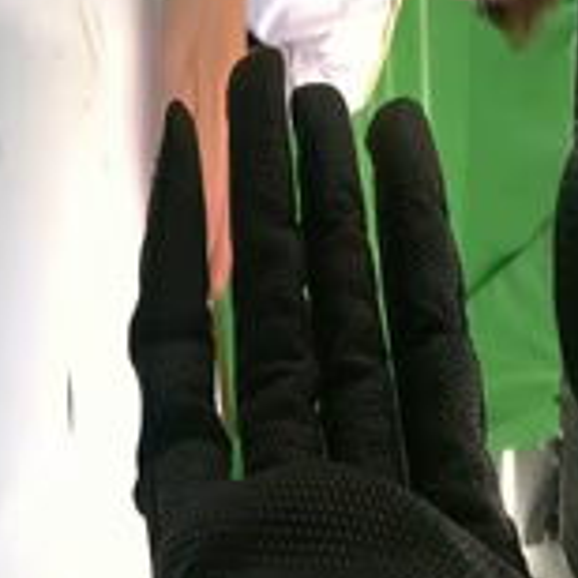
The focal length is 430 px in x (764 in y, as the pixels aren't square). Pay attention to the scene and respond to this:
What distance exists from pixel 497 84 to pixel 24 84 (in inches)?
60.06

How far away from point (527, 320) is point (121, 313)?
1592mm

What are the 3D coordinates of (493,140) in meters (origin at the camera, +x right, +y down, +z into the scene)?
(0.724, -0.295, 1.444)

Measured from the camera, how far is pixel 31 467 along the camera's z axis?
0.647 ft

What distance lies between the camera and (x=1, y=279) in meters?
0.187

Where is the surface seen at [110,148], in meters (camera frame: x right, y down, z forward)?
(-0.115, -0.052, 0.286)

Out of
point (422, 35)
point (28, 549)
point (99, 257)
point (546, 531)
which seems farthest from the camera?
point (546, 531)

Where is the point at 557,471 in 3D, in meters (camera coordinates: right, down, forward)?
(2.272, 0.868, 3.388)

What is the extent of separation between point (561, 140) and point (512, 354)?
0.473 m

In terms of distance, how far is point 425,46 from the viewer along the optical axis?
1402mm

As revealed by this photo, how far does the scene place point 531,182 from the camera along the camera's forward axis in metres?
1.471

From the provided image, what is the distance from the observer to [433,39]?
1.396m

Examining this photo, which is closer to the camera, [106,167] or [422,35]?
[106,167]

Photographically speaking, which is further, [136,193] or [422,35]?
[422,35]

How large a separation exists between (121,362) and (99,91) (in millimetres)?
97

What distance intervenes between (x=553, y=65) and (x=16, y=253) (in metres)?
1.688

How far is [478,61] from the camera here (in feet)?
4.635

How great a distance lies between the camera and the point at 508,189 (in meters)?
1.467

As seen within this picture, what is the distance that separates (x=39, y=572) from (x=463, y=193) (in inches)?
58.14

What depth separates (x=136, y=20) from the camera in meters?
0.339

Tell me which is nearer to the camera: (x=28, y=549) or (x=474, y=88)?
(x=28, y=549)

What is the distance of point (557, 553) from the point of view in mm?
3388

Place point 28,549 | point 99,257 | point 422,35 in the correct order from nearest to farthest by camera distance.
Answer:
point 28,549 < point 99,257 < point 422,35
